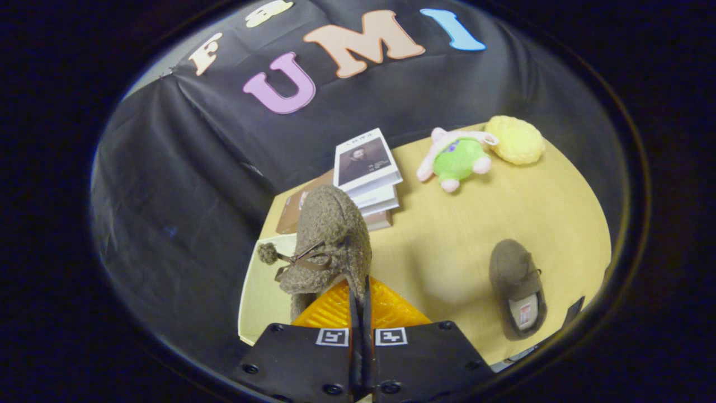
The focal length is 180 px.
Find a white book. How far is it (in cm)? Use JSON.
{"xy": [366, 171], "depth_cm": 42.7}
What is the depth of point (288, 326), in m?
0.064
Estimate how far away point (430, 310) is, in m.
0.278
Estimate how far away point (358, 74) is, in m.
0.505
